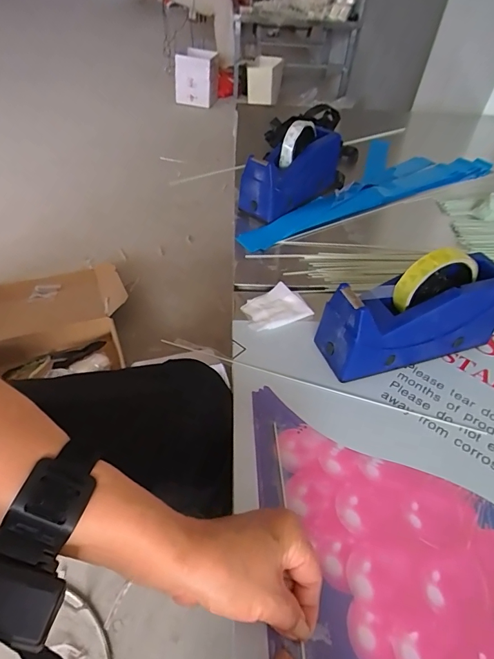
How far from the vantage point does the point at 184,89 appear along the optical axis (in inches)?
94.07

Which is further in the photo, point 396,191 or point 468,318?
point 396,191

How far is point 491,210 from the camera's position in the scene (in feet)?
2.203

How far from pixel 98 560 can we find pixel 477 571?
0.286m

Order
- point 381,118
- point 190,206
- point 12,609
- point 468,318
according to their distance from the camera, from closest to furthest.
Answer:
point 12,609, point 468,318, point 381,118, point 190,206

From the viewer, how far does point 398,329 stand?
0.397 metres

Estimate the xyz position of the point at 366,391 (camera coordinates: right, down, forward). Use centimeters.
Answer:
(12.9, 6.7, 42.4)

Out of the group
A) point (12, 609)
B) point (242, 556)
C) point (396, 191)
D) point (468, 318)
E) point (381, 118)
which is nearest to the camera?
point (12, 609)

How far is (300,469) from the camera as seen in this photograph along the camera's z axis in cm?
36.3

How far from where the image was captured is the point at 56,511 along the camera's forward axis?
211 mm

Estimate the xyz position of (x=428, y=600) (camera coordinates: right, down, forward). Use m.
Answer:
(0.136, 0.203, 0.294)

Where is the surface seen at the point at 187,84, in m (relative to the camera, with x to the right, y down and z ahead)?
(-0.358, -1.468, 2.356)

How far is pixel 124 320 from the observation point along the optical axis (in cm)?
121.1

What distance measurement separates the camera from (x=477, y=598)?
296 millimetres

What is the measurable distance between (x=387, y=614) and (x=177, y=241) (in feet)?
4.296

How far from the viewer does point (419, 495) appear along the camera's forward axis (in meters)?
0.349

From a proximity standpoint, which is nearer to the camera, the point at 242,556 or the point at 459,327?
the point at 242,556

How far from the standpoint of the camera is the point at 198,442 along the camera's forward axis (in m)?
0.382

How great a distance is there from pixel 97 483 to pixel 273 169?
0.518 m

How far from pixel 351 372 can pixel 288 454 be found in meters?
0.113

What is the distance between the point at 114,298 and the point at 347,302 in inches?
33.06

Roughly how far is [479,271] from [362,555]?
1.009 ft
